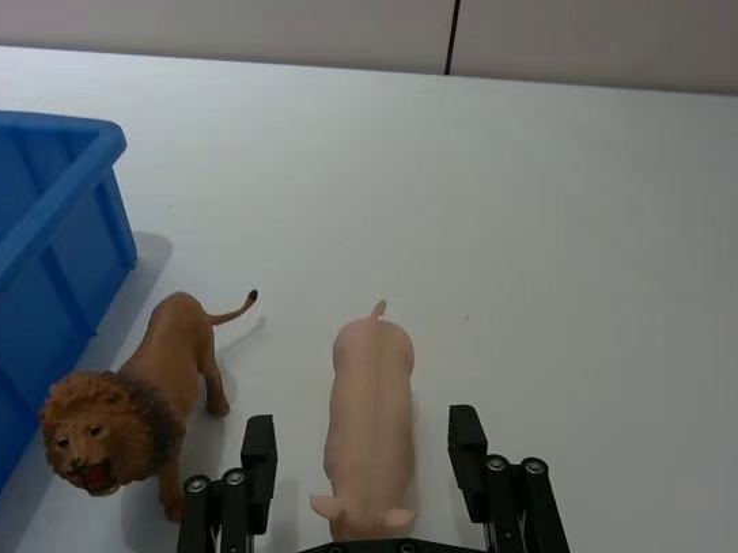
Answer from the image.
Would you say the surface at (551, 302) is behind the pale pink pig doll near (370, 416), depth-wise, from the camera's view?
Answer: yes
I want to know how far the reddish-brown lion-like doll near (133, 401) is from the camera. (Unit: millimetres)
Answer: 145 millimetres
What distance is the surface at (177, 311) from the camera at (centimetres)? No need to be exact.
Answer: 19 centimetres
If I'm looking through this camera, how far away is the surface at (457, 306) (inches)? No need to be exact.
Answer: 11 inches
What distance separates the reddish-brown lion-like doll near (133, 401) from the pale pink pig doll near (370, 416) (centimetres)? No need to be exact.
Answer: 7 centimetres
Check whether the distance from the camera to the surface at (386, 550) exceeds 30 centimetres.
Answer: no
